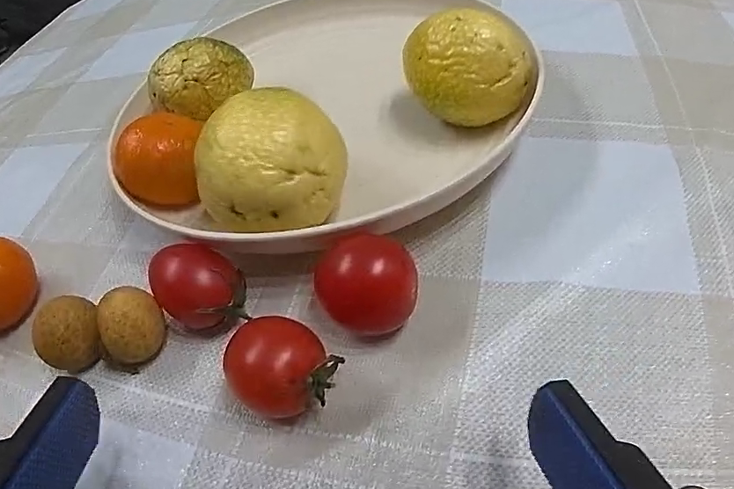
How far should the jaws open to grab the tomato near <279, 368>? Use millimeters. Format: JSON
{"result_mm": 32}
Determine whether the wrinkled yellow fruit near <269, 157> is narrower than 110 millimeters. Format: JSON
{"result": true}
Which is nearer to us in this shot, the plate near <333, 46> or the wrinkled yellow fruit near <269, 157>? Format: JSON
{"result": "wrinkled yellow fruit"}
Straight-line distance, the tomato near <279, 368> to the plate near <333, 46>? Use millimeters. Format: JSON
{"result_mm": 211}
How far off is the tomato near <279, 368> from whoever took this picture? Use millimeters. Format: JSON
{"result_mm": 147}
